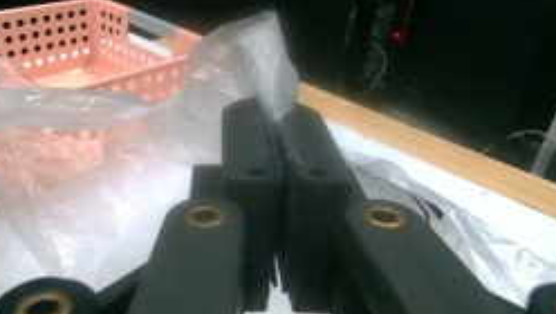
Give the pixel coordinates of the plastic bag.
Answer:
[90,149]

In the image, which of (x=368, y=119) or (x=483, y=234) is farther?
(x=368, y=119)

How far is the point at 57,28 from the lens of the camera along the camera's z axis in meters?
0.512

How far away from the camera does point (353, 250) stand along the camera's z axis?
7.1 centimetres

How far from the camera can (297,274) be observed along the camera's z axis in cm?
8.4

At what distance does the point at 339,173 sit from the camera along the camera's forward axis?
0.081 m

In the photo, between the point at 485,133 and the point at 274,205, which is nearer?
the point at 274,205

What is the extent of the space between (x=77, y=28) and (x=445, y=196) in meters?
0.424

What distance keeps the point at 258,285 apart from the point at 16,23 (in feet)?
1.648

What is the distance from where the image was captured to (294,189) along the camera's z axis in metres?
0.081

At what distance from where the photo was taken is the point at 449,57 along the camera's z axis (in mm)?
1894

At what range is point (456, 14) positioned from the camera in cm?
184.0

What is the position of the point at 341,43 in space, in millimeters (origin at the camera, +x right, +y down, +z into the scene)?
(220, -398, 1718)

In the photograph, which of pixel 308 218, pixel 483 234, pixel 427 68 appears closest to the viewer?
pixel 308 218

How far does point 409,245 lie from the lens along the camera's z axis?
69 millimetres

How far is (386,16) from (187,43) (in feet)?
5.484

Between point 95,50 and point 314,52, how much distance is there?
1153mm

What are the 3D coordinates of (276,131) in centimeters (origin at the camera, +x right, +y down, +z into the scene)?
(0.0, -0.5, 10.3)
